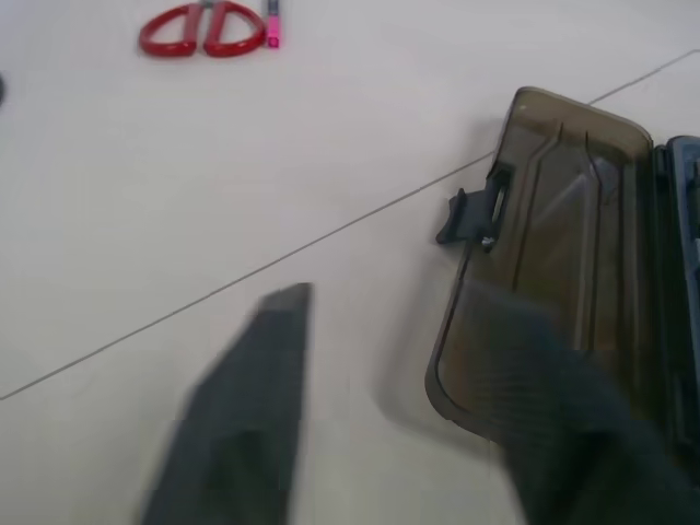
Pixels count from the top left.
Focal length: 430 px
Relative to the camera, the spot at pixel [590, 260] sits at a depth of 20.0 centimetres.
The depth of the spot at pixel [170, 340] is 17.9 centimetres.
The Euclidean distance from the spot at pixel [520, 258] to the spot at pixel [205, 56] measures 27.2 centimetres.
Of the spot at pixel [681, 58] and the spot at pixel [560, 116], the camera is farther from the spot at pixel [681, 58].
